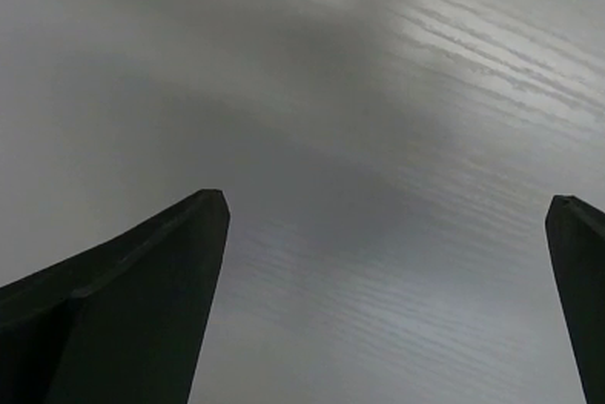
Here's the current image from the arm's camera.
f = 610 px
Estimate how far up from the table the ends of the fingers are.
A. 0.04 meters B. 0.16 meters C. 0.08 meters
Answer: C
